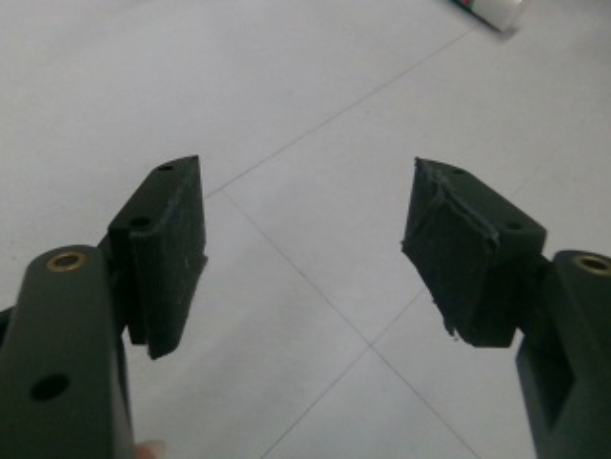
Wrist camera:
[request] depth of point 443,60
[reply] About 25.8 cm.
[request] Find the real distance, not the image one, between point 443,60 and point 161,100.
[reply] About 17.1 cm.
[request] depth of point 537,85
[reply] About 26.3 cm.
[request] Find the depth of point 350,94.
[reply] About 22.8 cm.
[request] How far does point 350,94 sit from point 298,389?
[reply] About 15.6 cm.
